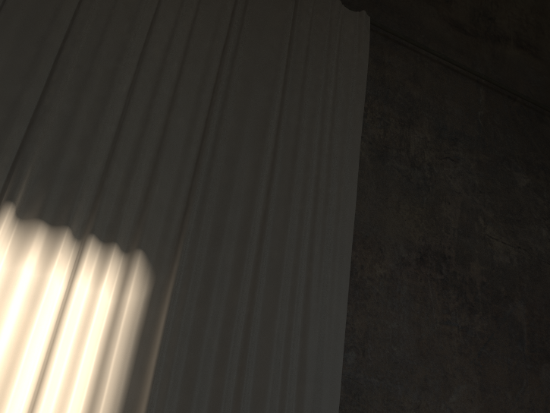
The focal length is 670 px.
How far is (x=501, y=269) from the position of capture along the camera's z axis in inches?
291

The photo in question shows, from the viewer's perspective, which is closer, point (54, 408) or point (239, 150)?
point (54, 408)

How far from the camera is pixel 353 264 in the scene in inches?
259

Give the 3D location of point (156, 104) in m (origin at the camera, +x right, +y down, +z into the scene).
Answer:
(-1.08, -0.91, 6.46)

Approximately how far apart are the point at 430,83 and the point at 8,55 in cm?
495

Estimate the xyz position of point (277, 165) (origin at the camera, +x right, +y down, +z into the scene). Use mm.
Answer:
(25, -381, 6614)

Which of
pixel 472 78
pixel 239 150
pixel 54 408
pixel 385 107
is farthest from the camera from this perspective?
pixel 472 78

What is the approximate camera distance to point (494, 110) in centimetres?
897

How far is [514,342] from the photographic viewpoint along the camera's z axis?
687 cm

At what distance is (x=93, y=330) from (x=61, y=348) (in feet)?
0.92

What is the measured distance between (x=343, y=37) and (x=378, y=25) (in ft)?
2.47

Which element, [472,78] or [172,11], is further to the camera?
[472,78]

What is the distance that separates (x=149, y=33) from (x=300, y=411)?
4.00 meters

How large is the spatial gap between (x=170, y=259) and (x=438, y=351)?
109 inches

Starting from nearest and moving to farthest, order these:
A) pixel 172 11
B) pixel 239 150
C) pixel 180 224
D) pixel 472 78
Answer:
pixel 180 224 → pixel 239 150 → pixel 172 11 → pixel 472 78

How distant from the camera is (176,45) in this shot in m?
7.01

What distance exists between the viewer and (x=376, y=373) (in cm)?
598

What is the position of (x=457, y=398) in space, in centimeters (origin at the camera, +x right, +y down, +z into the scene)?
(176, 183, 618)

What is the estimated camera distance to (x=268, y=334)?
559cm

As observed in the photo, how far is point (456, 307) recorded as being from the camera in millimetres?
6814

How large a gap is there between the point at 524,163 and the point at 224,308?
4.94m

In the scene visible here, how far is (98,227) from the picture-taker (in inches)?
217
